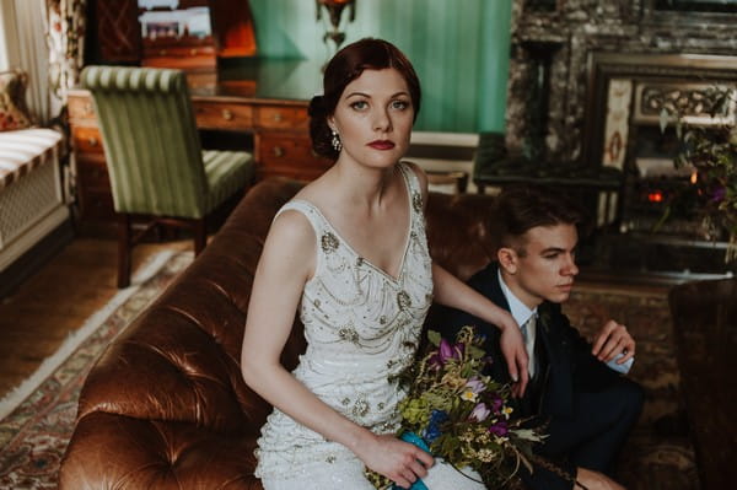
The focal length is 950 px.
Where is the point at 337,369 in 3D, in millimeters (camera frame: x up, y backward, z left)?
(-262, -2018, 66)

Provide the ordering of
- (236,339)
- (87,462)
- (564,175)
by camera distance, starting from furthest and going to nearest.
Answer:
1. (564,175)
2. (236,339)
3. (87,462)

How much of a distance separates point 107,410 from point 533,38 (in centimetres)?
348

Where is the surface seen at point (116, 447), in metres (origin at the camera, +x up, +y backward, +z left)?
(-0.39, -1.84, 0.49)

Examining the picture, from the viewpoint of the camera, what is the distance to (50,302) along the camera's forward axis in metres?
4.36

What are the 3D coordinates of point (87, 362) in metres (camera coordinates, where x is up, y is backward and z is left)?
(-0.47, -3.79, 1.11)

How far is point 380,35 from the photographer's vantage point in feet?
17.9

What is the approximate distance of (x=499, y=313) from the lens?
7.38 feet

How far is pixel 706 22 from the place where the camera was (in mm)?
4672

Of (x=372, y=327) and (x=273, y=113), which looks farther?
(x=273, y=113)

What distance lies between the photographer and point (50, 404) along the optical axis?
11.5 ft

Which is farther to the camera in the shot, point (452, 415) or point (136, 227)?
point (136, 227)

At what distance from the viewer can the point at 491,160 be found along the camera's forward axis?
187 inches

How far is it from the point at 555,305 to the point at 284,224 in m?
0.92

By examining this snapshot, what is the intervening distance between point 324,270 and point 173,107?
2354 millimetres

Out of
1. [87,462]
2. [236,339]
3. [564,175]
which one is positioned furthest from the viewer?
[564,175]

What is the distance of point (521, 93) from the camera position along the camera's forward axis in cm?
498

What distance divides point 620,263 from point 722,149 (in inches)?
84.0

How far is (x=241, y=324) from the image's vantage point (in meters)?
2.39

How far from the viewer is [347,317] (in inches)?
77.7

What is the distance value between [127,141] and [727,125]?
8.53ft

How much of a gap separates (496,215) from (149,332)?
2.94 feet
